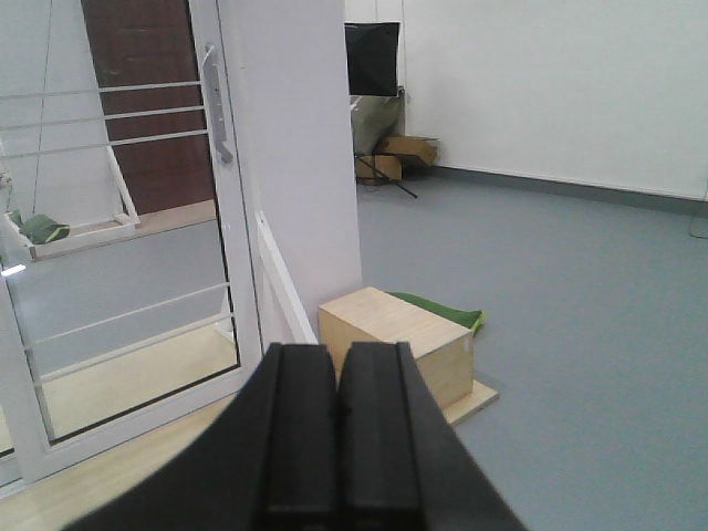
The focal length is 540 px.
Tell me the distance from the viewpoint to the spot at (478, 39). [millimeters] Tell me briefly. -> From the viewpoint of this photo, the spot at (478, 39) is 4205 millimeters away.
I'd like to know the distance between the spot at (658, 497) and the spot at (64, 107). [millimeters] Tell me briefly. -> A string stretched from the spot at (658, 497) to the spot at (64, 107) would measure 1659 millimeters.
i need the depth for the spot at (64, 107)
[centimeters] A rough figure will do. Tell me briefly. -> The spot at (64, 107) has a depth from the camera of 130 centimeters.
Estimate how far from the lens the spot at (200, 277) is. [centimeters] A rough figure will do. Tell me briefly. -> The z-distance from the camera to the spot at (200, 277) is 165 centimeters.
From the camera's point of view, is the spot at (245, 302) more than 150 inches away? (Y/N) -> N
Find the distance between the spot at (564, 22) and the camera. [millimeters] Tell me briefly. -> The spot at (564, 22) appears at a camera distance of 3659 millimeters.
